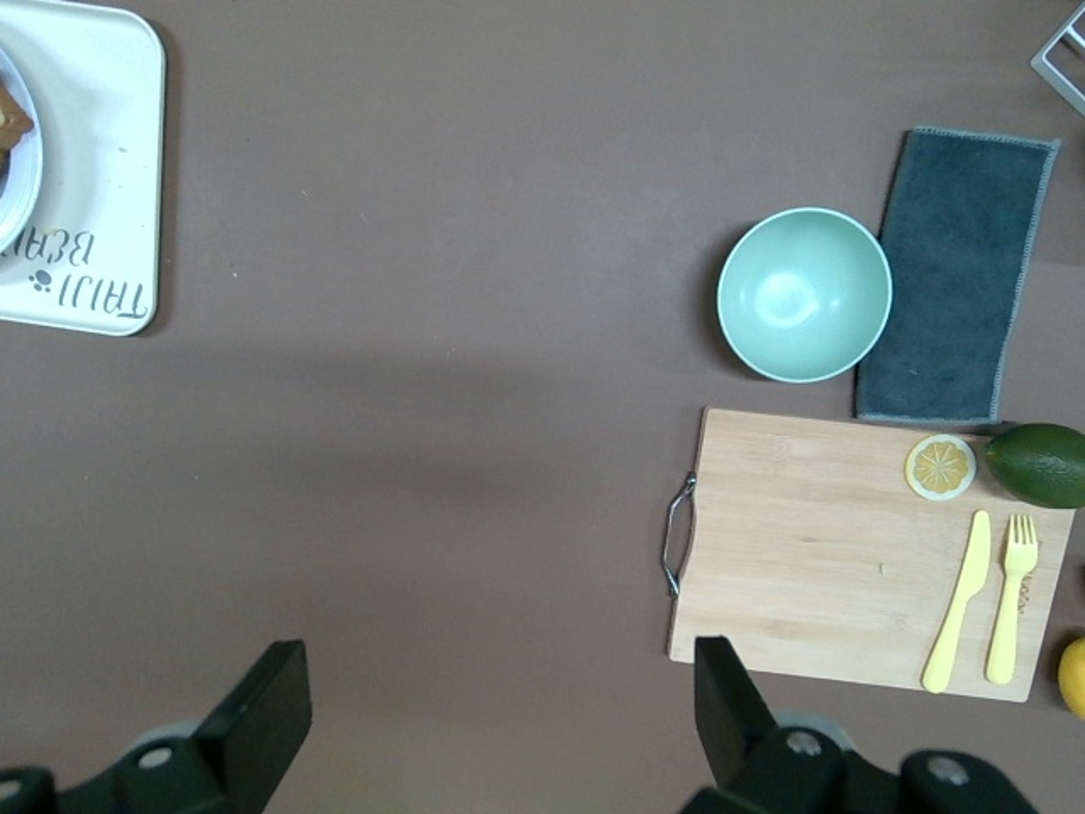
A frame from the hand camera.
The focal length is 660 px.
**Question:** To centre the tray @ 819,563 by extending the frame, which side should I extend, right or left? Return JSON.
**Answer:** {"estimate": "right"}

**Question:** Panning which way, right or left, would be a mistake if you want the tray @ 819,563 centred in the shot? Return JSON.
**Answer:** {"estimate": "left"}

